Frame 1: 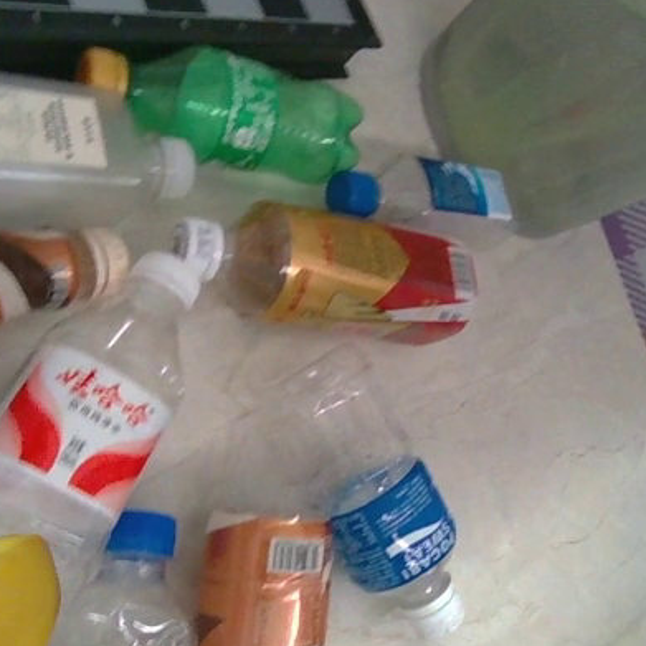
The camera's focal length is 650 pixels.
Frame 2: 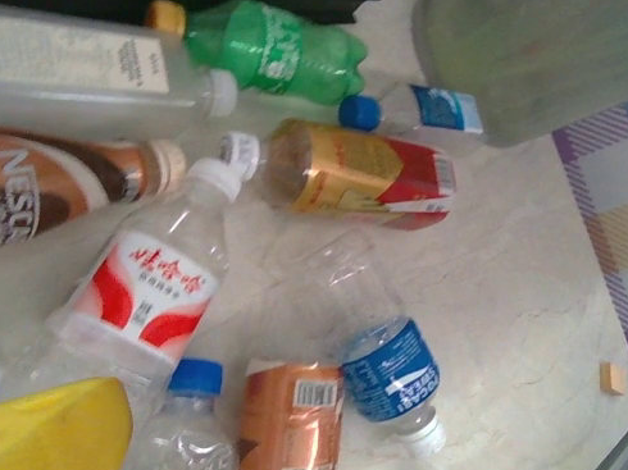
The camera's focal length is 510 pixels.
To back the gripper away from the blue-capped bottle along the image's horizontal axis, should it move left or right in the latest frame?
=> left
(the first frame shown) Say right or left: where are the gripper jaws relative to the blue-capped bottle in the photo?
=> left
